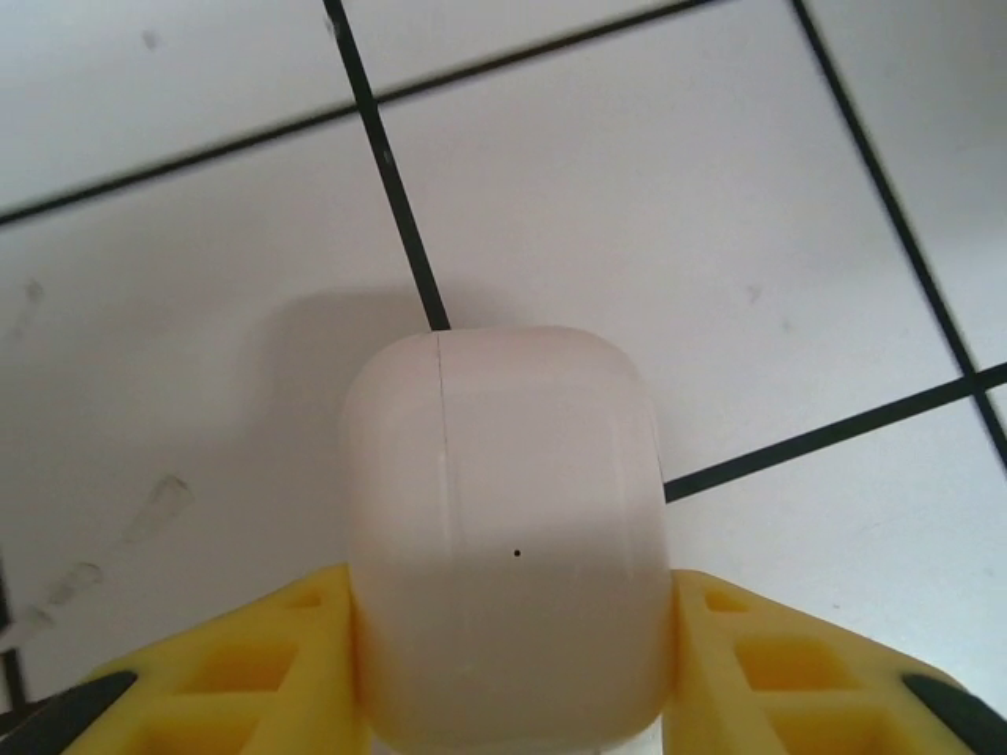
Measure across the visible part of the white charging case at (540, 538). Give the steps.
Physical size ~ 4.1 cm
Opposite edges: (349, 554), (663, 528)
Size in the image = sqrt((663 - 349)**2 + (554 - 528)**2) = 315 px
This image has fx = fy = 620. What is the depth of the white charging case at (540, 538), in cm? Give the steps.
Distance from the camera = focal length * physical size / size in the image = 620 * 4.1 / 315 = 8.1 cm
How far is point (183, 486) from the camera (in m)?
0.125
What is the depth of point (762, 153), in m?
0.134
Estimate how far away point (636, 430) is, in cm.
8.3
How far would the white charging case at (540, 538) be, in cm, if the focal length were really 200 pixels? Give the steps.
Distance from the camera = focal length * physical size / size in the image = 200 * 4.1 / 315 = 2.6 cm
